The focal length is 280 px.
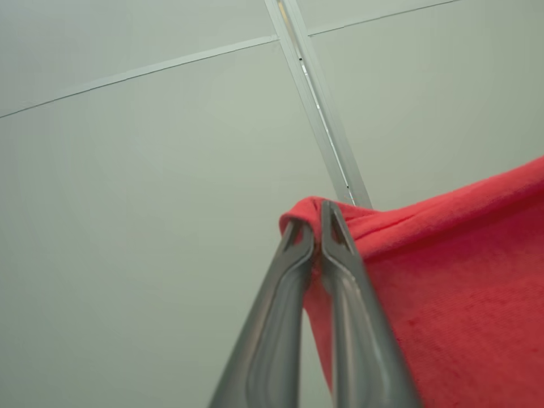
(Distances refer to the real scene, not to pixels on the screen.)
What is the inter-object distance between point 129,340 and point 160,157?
1.068 feet

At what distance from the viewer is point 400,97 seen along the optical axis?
1.864 ft

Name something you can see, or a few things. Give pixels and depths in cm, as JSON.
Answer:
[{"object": "metal post", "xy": [319, 119], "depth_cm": 55.3}]

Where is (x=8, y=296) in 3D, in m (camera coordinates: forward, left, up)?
(0.481, 0.423, -0.148)

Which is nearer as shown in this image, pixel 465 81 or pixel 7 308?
pixel 7 308

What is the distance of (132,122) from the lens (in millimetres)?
499

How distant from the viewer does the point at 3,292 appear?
1.569 feet

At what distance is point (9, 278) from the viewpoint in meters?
0.480

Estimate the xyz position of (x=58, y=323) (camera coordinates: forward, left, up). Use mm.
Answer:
(498, 355, -200)

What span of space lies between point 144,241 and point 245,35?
421 millimetres

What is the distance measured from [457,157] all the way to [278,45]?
0.462 metres

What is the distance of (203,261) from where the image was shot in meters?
0.529

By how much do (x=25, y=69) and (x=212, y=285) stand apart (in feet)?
1.549

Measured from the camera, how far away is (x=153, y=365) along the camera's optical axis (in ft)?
1.725

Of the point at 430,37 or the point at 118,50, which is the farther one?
the point at 430,37

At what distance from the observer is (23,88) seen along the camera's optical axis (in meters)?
0.470

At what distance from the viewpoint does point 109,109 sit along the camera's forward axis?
19.39 inches
